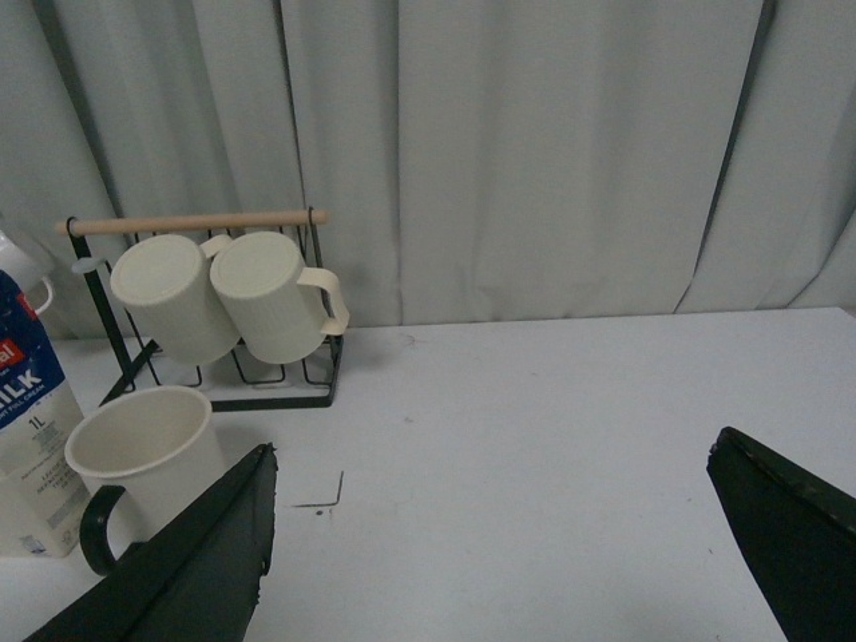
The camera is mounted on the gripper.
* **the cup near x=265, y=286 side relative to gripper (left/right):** left
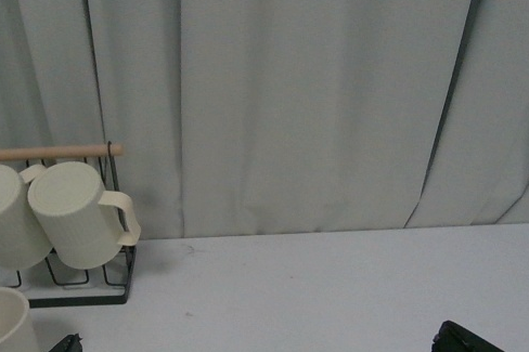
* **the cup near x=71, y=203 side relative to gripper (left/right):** left
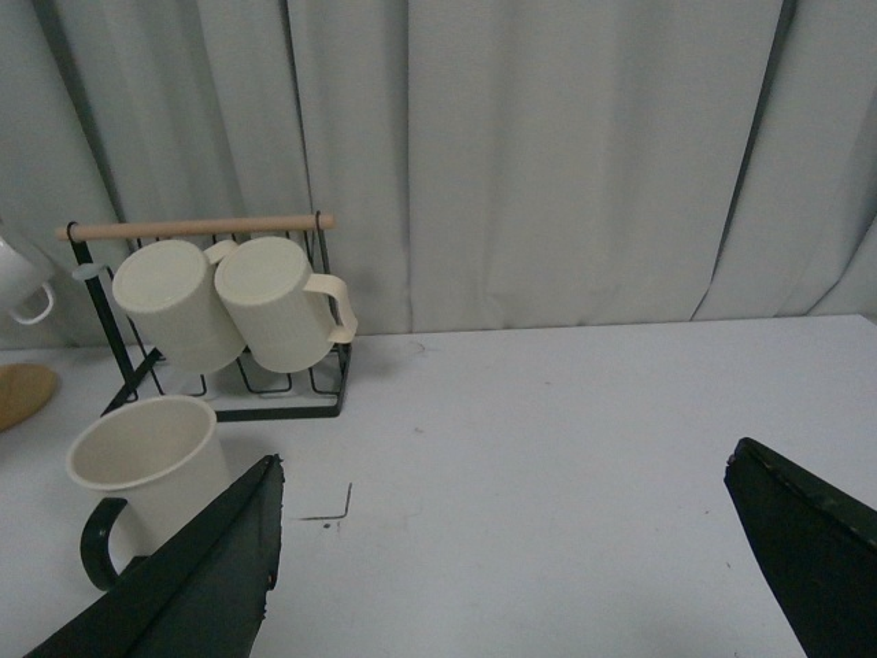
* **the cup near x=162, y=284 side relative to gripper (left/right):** left
